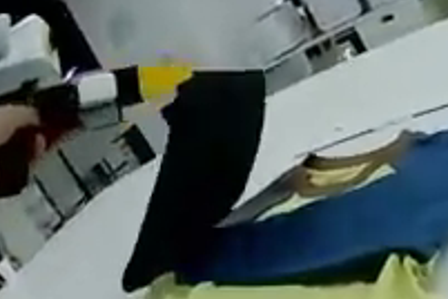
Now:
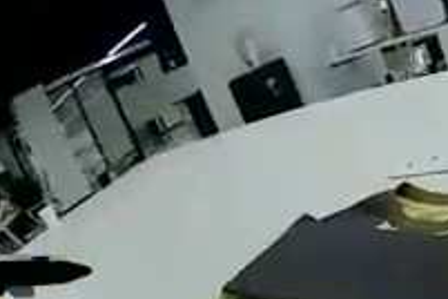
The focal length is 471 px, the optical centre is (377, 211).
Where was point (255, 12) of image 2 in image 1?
[173, 36]
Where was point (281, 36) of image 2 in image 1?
[203, 55]
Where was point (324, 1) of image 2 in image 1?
[241, 14]
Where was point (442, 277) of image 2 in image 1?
[343, 229]
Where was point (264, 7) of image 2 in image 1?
[184, 30]
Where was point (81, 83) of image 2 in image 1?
hidden
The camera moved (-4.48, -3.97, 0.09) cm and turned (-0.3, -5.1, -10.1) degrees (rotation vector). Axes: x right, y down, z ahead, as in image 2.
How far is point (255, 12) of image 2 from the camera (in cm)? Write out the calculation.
Same point in image 1: (173, 36)
Lens distortion: too large to triangulate
Estimated depth: about 274.8 cm
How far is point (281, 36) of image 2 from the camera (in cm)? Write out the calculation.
Same point in image 1: (203, 55)
Lens distortion: too large to triangulate
Estimated depth: about 275.2 cm
